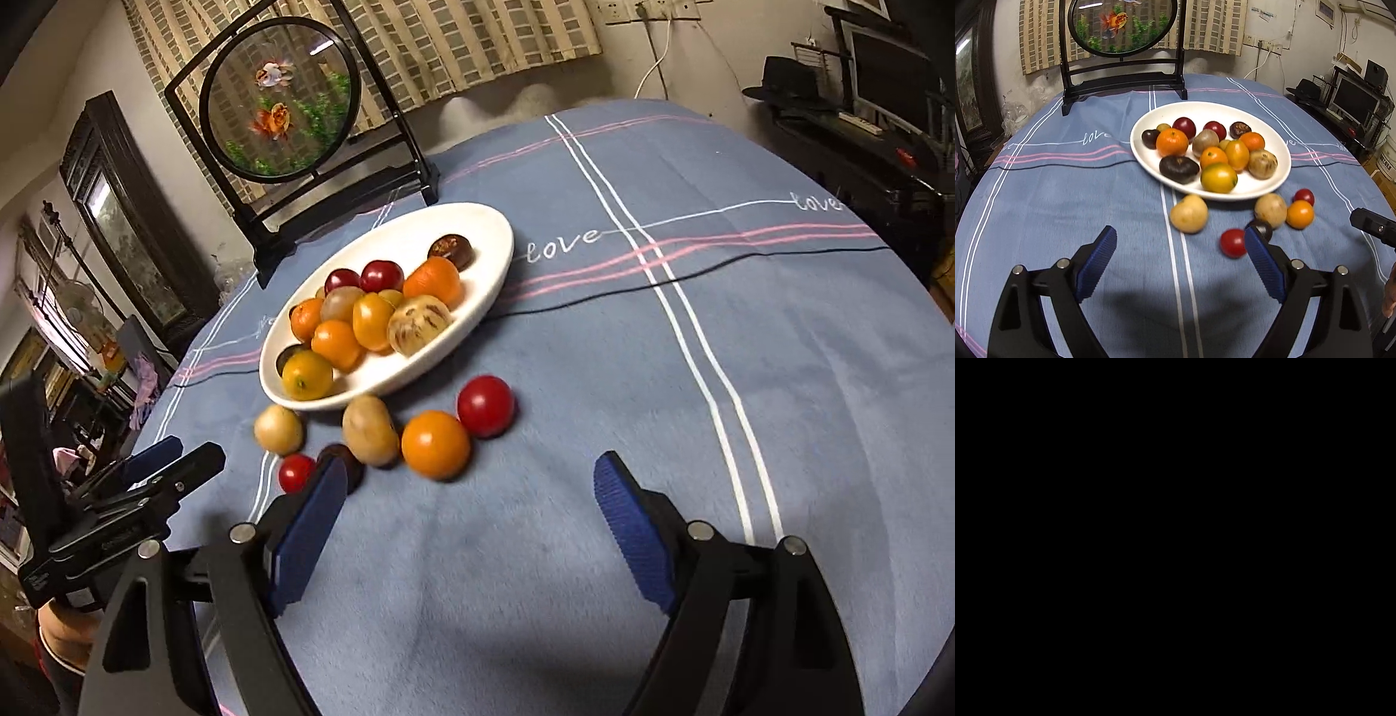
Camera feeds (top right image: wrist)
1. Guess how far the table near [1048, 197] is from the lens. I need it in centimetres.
The table near [1048, 197] sits about 20.3cm away.
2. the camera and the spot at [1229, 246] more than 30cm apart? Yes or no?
No.
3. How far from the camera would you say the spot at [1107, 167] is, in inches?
Maybe 9.9in.
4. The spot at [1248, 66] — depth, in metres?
Approximately 1.000m.
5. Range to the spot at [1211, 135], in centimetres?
23.6cm.
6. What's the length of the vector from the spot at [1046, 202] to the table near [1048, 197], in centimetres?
0.8cm
